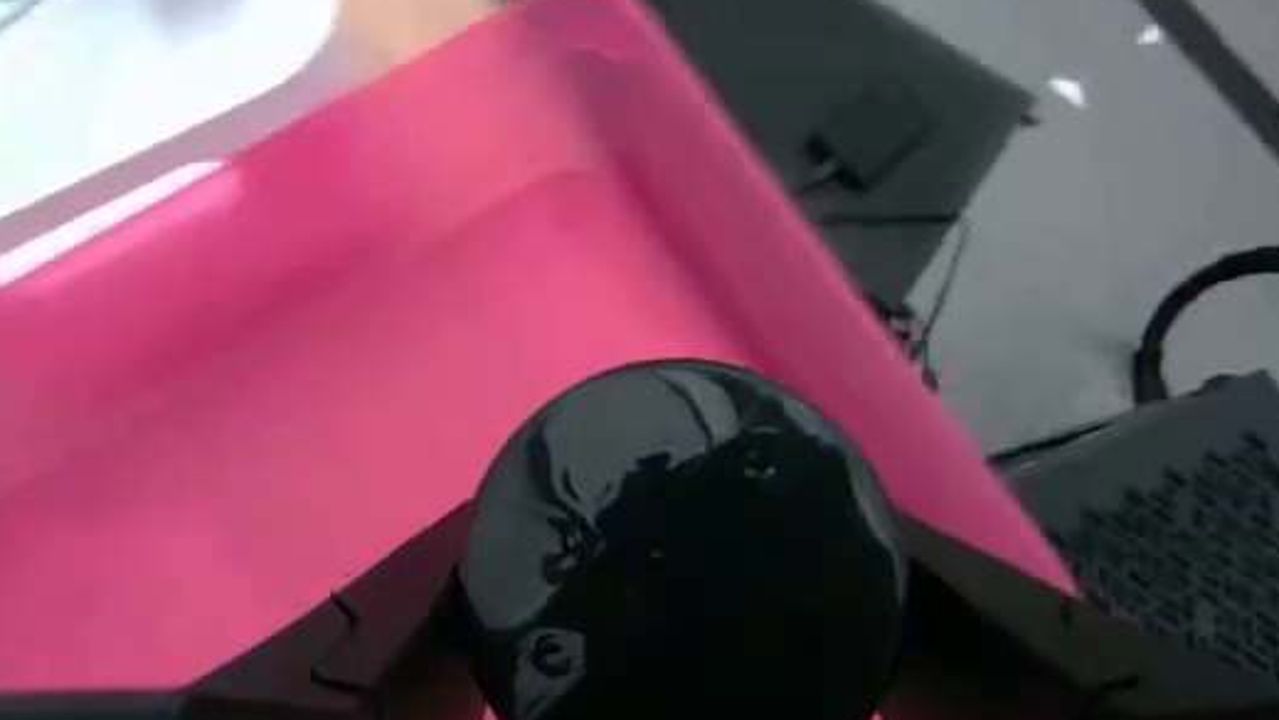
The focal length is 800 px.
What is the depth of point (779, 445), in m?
0.077
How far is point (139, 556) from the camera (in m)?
0.220
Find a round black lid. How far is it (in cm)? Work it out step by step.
Location: (678, 593)
Endpoints: (476, 658), (890, 520)
Size in the image = √((890 − 476)² + (658 − 520)²) = 436 px
Physical size ≈ 4.2 cm
Depth = focal length × physical size ÷ size in the image = 800 × 4.2 ÷ 436 = 7.7 cm
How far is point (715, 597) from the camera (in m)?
0.076
